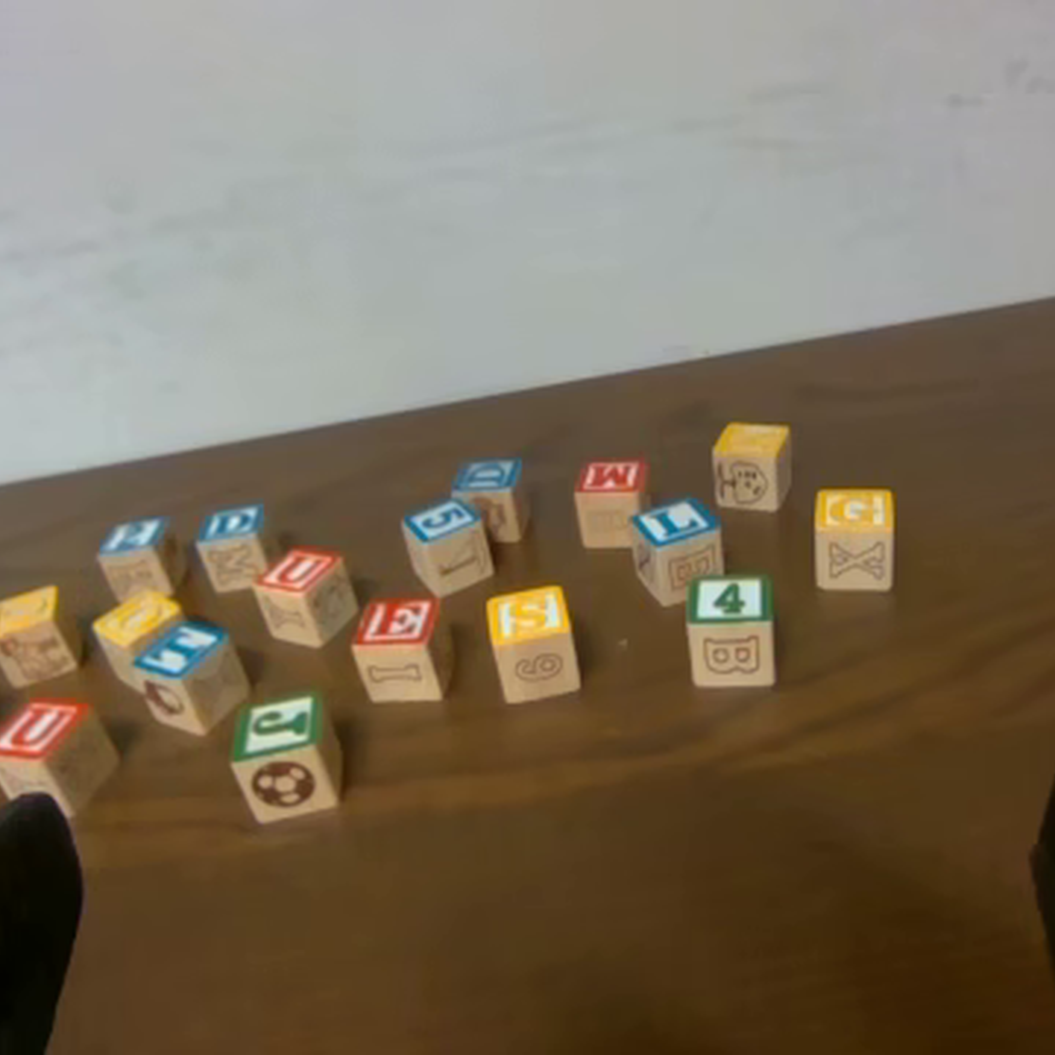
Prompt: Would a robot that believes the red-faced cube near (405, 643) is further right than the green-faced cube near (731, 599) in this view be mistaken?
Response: yes

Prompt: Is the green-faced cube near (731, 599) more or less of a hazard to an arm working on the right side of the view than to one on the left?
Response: more

